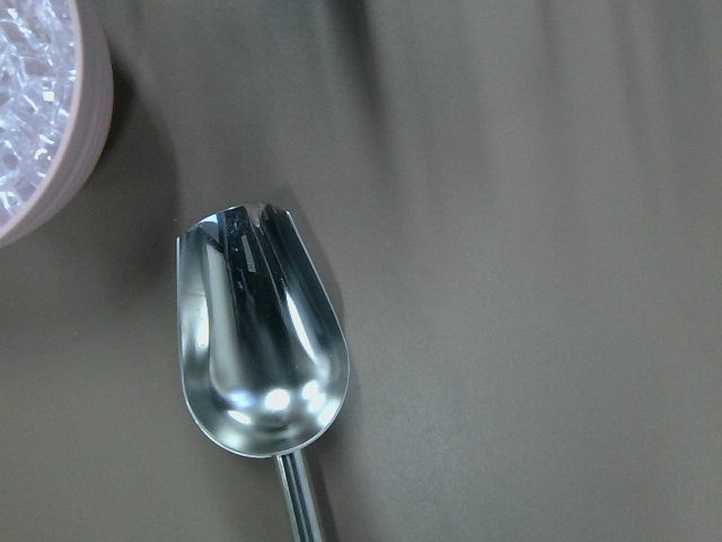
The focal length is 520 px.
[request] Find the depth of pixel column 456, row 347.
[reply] The camera is 13.1 in from pixel column 456, row 347.
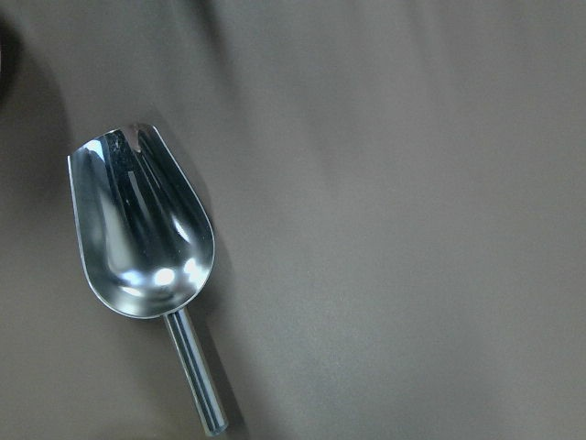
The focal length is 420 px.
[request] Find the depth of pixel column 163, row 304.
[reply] The camera is 12.2 in from pixel column 163, row 304.
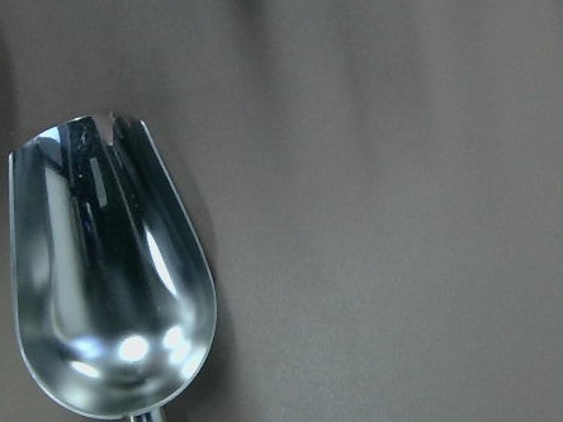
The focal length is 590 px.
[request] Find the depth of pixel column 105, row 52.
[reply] The camera is 11.9 in from pixel column 105, row 52.
